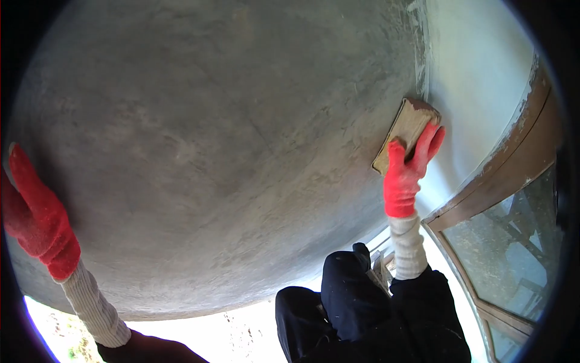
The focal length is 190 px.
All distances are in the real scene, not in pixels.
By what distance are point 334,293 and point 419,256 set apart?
0.280 meters

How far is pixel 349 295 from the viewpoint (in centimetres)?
41.5

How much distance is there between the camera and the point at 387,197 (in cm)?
27.5

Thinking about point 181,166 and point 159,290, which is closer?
point 181,166

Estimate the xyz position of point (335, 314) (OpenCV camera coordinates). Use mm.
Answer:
(142, 362, 422)

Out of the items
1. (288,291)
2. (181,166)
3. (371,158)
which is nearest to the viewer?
(181,166)

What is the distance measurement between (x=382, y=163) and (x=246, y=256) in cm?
30.5

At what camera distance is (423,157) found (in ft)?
0.717

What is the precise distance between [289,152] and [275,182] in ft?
0.138

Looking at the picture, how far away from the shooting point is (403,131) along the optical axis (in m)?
0.225

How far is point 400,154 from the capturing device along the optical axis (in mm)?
229

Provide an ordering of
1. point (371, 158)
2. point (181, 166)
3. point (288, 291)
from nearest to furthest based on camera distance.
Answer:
point (181, 166) → point (371, 158) → point (288, 291)

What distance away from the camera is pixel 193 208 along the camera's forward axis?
0.567 feet

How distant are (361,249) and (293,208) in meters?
0.795

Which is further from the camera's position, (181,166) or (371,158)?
(371,158)

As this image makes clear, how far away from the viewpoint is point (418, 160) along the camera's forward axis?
0.227 m

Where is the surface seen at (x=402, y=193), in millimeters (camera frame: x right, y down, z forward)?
(182, 9, 246)

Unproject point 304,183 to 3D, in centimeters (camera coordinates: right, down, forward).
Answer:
(2.5, -0.4, 24.2)

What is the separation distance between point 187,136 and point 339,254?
0.535m

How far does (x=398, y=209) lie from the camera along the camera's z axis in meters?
0.263

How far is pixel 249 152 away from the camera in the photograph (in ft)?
0.519

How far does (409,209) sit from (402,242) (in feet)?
0.207
